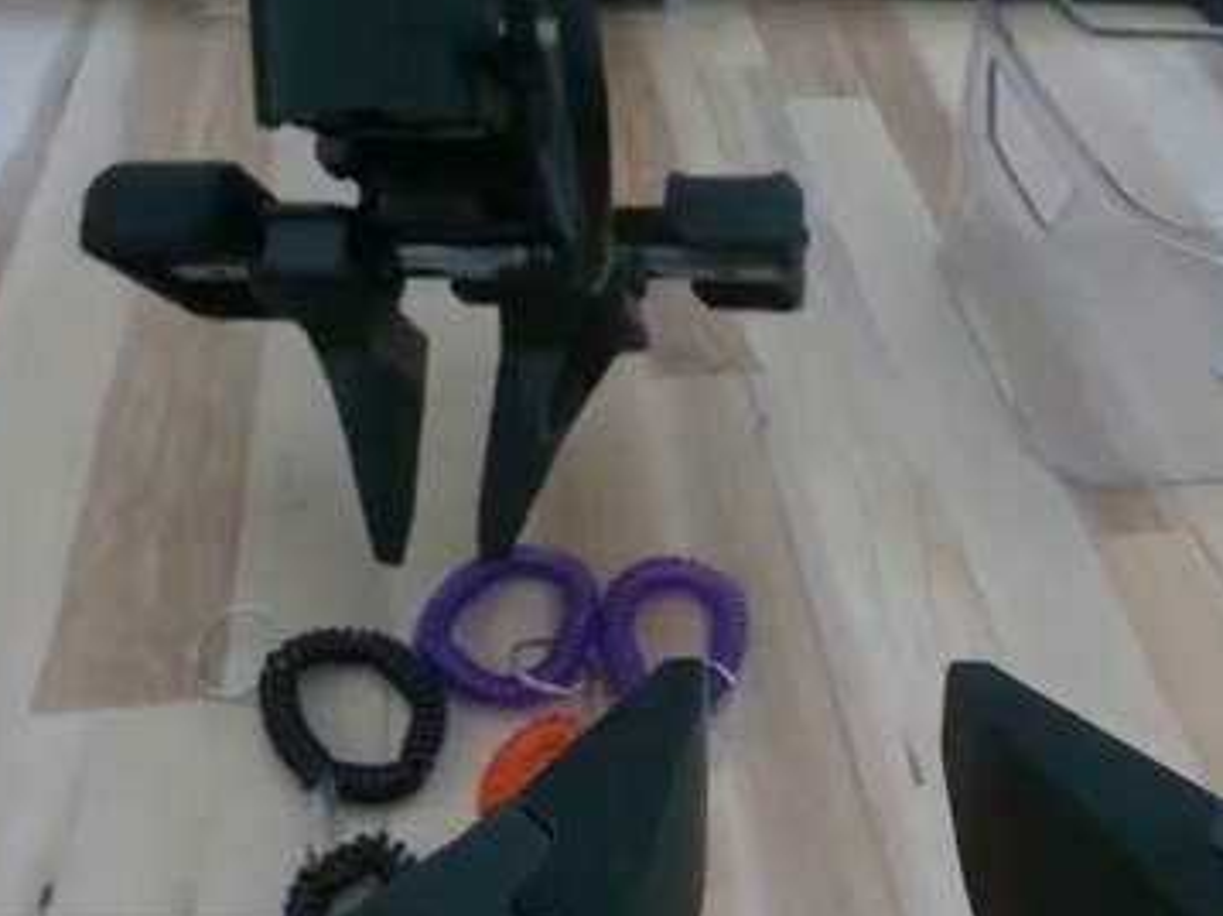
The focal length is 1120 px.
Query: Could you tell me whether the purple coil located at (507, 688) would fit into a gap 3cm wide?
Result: No.
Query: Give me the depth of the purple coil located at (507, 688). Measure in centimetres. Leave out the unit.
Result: 29.3
